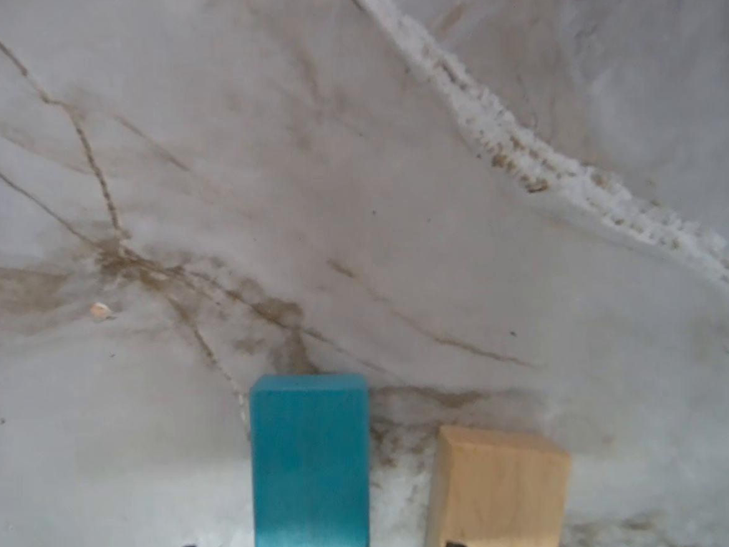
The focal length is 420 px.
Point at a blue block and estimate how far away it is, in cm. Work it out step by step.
Location: (310, 434)
Edge pixels: (255, 541), (368, 540)
Size in pixels = √((368 - 255)² + (541 - 540)²) = 113 px
True size ≈ 2.7 cm
Depth = focal length · true size / size in pixels = 420 · 2.7 / 113 = 10.0 cm
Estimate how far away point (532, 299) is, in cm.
11.3
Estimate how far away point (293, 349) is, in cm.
11.6
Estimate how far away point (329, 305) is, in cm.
11.5
